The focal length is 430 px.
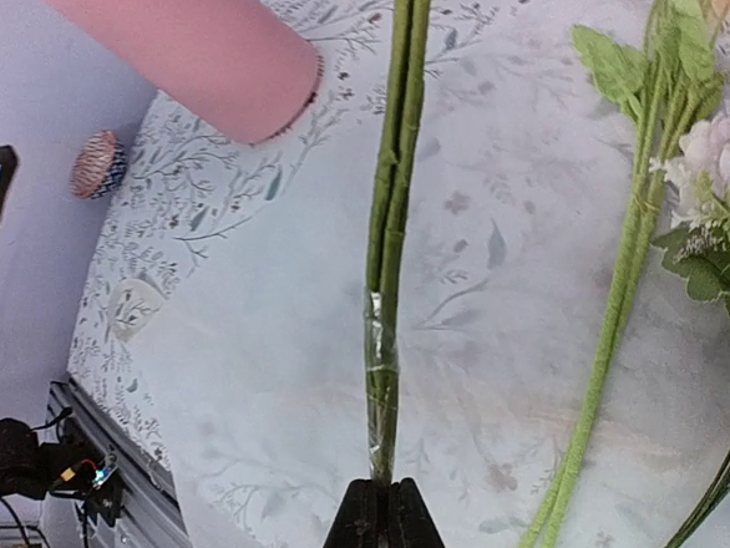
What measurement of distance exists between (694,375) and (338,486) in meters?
0.223

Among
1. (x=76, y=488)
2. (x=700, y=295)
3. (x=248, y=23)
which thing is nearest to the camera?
(x=700, y=295)

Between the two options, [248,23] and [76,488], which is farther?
[76,488]

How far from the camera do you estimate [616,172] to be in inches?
8.37

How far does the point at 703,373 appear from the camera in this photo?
161 mm

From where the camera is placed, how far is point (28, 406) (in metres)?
0.536

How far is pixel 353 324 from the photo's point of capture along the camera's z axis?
0.280m

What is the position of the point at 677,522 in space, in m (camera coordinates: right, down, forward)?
(0.155, 0.124, 0.146)

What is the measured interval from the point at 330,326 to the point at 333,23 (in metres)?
0.323

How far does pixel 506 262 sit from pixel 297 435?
182 mm

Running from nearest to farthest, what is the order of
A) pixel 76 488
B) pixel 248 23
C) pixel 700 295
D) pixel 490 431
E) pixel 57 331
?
pixel 700 295
pixel 490 431
pixel 248 23
pixel 76 488
pixel 57 331

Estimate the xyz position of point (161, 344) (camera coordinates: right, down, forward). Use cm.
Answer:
(-20.7, 7.1, 39.4)

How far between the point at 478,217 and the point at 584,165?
0.074m

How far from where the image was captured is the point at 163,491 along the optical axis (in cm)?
34.8

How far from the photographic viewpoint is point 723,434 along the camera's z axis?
0.146m

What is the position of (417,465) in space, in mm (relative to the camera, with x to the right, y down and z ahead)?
(31, 113, 231)

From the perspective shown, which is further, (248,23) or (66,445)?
(66,445)

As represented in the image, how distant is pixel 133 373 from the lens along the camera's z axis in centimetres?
41.9

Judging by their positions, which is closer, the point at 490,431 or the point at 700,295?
the point at 700,295

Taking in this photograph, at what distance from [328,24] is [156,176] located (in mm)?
295

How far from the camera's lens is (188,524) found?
0.310 metres

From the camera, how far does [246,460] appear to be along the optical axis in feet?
0.981

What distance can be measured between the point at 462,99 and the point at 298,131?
15.7 centimetres
